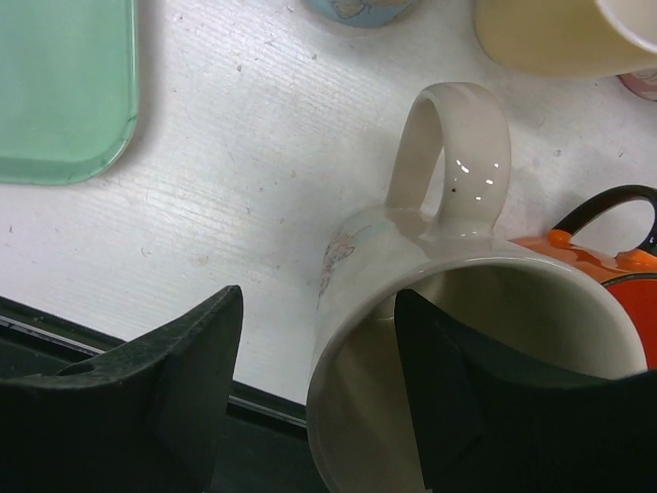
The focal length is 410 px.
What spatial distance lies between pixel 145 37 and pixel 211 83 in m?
0.039

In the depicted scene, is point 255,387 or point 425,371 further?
point 255,387

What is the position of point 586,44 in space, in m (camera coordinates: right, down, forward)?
(0.088, -0.068, 0.135)

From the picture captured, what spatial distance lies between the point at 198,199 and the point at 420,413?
16.5 cm

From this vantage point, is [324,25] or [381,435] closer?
[381,435]

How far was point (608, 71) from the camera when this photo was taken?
0.492 ft

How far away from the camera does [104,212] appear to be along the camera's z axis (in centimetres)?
22.4

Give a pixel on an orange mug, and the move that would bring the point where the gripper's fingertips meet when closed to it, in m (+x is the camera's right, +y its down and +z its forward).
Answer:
[606, 273], offset (0.117, -0.007, 0.013)

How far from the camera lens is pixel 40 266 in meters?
0.230

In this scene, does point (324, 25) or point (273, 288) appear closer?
point (324, 25)

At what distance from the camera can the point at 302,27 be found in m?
0.206

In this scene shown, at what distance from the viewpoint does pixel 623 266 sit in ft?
0.544

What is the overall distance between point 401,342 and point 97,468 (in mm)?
99

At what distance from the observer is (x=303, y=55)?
0.209 meters

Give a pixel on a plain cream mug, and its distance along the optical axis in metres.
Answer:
(548, 39), 0.148 metres

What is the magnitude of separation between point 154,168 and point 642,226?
28.7 cm

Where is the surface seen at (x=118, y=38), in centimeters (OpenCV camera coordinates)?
(-10.4, -10.4, 20.1)

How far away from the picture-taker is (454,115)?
108 millimetres

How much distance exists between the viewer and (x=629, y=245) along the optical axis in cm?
24.4
